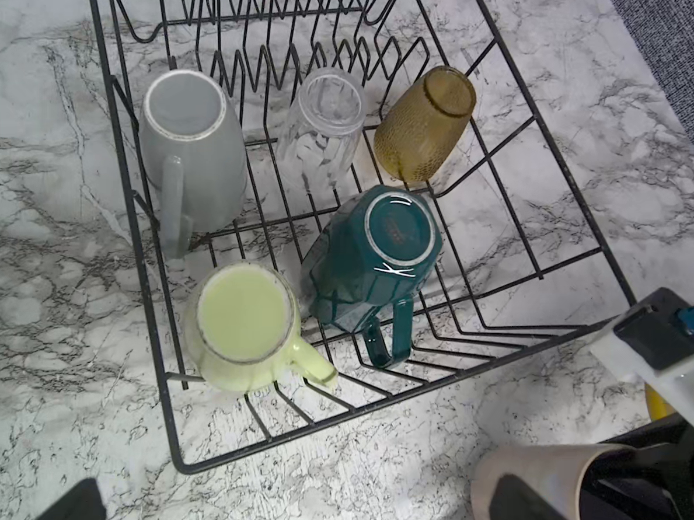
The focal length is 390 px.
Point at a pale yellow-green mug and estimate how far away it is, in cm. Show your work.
Location: (244, 342)
Edge pixels: (199, 369), (298, 315)
Size in the image = sqrt((298 - 199)^2 + (369 - 315)^2) = 113 px
Actual size: about 6.0 cm
Depth = focal length * actual size / size in the image = 390 * 6.0 / 113 = 20.7 cm
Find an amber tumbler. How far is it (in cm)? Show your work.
Location: (419, 133)
Edge pixels: (396, 103), (455, 144)
Size in the image = sqrt((455 - 396)^2 + (144 - 103)^2) = 72 px
Actual size: about 6.2 cm
Depth = focal length * actual size / size in the image = 390 * 6.2 / 72 = 33.6 cm
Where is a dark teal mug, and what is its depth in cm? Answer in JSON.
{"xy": [372, 255], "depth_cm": 23.8}
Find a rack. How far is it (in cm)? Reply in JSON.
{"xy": [232, 11], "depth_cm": 43.7}
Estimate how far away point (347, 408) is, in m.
0.337
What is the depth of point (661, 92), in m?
0.535
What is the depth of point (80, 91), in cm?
38.2
